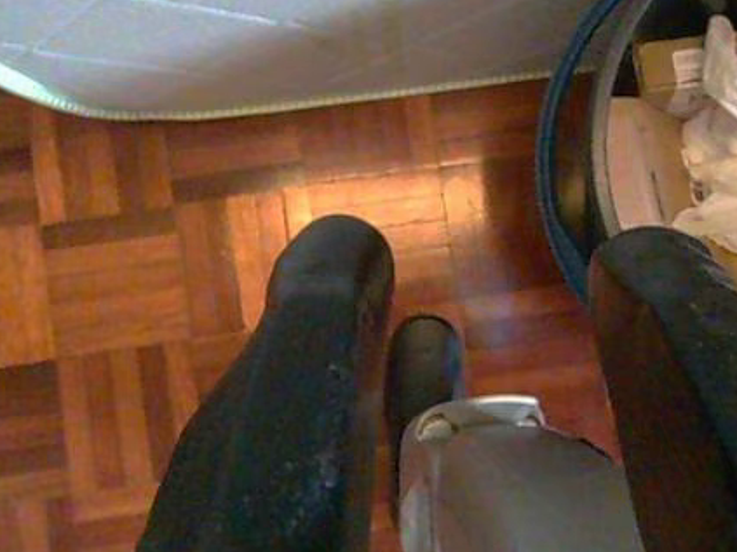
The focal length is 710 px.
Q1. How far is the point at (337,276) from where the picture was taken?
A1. 8.2cm

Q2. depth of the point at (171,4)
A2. 39.0cm

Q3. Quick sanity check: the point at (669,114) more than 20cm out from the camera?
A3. Yep

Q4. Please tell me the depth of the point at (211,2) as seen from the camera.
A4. 39.2cm

